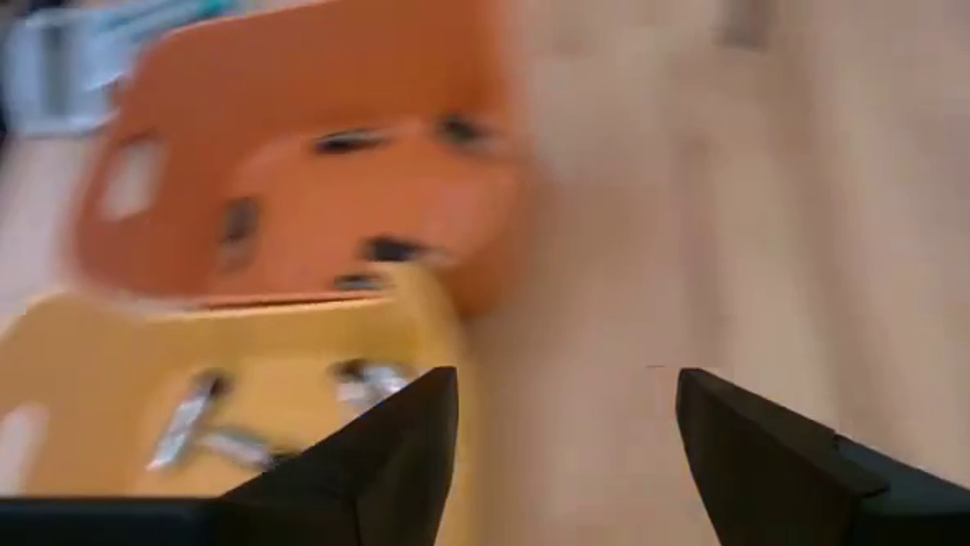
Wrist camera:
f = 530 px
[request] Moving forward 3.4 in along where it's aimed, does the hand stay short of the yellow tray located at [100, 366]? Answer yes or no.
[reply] yes
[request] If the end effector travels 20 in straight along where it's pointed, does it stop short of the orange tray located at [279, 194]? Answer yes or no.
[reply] no
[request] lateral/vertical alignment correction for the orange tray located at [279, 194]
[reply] left: 6.2 in, up: 0.3 in
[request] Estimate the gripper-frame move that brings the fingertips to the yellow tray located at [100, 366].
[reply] left: 8.2 in, down: 2.2 in, forward: 4.7 in
